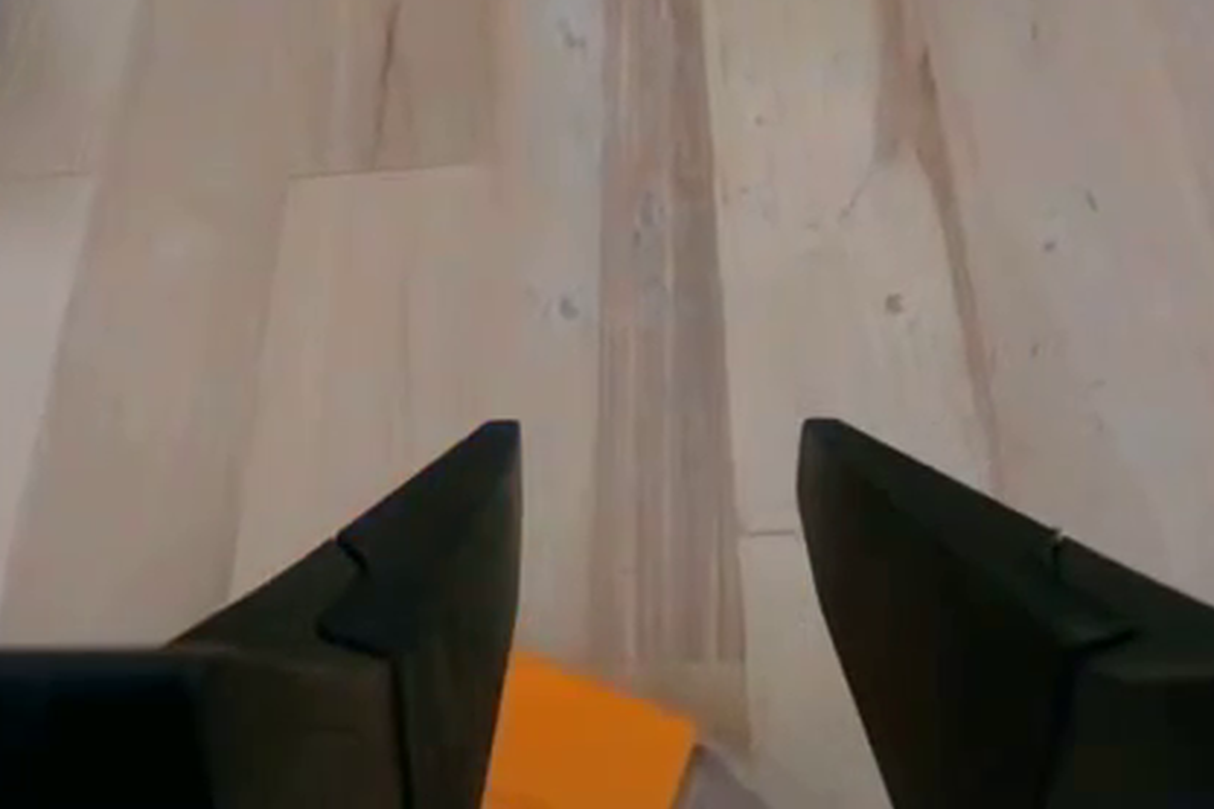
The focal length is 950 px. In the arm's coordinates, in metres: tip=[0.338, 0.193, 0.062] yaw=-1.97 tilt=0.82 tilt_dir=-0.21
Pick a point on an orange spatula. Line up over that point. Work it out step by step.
Orange spatula: pixel (586, 743)
Going straight down, the gripper lands at: (696, 558)
Offset right in the image ≈ -0.019 m
Offset up in the image ≈ -0.031 m
Image right, in the arm's axes = (cos(yaw), sin(yaw)) = (cos(-1.97), sin(-1.97)) = (-0.389, -0.921)
Image up, in the arm's axes = (-sin(yaw), cos(yaw)) = (0.921, -0.389)
Move = offset right · image right + offset up · image up = -0.019 · (-0.389, -0.921) + (-0.031) · (0.921, -0.389) = (-0.021, 0.030) m
Target = tip + move = (0.338, 0.193) + (-0.021, 0.030) = (0.317, 0.223) m
Distance to move = √((-0.021)² + 0.030²) = 0.037 m
Lined up before the move (within 0.02 m)? 0.037 ≥ 0.02, so no
